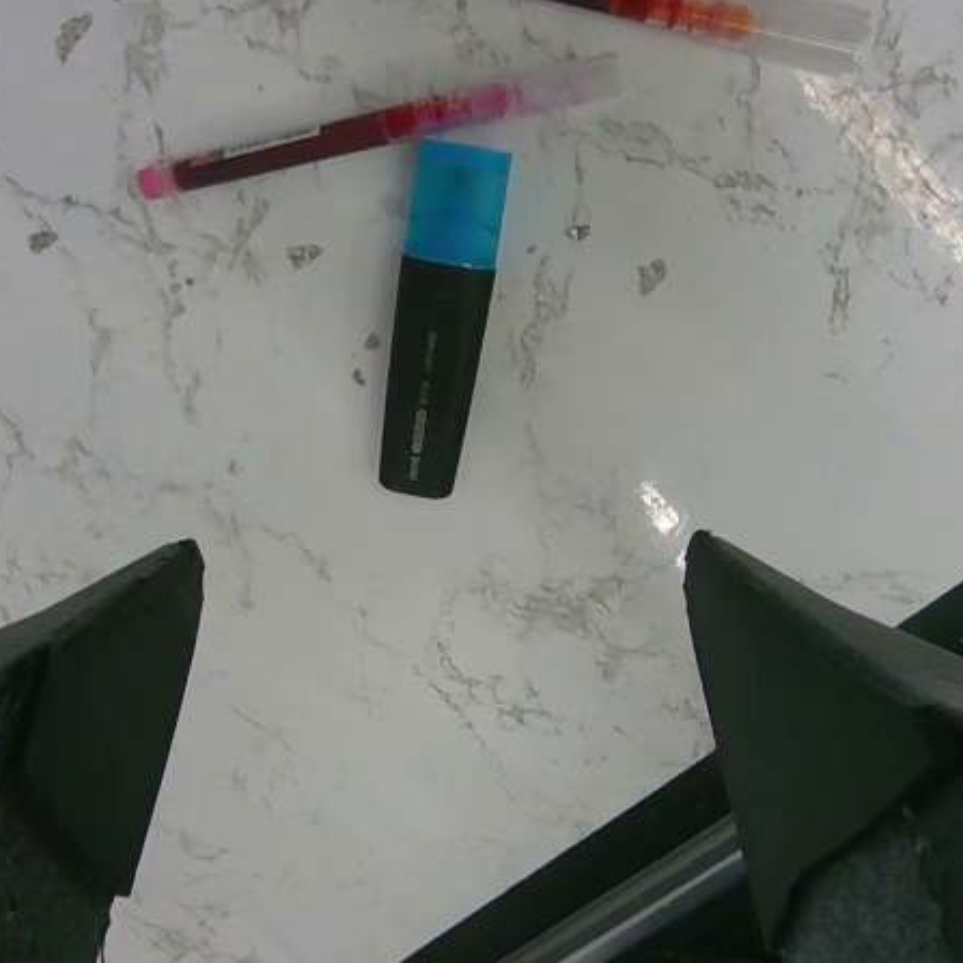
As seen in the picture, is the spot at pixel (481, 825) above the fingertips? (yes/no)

No.

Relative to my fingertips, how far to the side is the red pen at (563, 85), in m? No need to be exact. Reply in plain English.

The lateral move that lines the hand up with the red pen at (563, 85) is 0.03 metres to the right.

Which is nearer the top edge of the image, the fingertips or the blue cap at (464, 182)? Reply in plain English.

The blue cap at (464, 182) is closer to the top edge than the fingertips.

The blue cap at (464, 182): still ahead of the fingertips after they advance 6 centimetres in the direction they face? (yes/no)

Yes

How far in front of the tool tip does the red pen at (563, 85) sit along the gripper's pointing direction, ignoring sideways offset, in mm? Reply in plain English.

Depth-wise, along the approach, the red pen at (563, 85) lies in front of the fingers by 135 millimetres.

